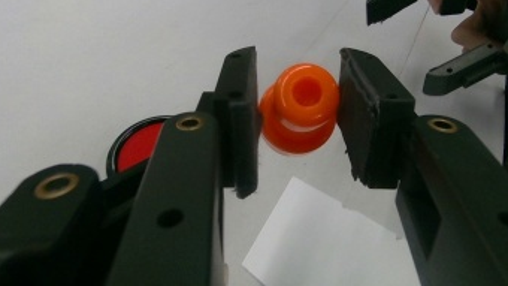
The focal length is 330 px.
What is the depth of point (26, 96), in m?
0.233
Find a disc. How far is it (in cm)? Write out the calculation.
Pixel: (138, 147)
Opposite edges: (108, 172), (165, 115)
Span in the image = sqrt((165 - 108)^2 + (172 - 115)^2) = 81 px
True span ≈ 5.1 cm
Distance from the camera = focal length * true span / span in the image = 330 * 5.1 / 81 = 20.8 cm
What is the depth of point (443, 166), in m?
0.064
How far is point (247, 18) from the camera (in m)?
0.340
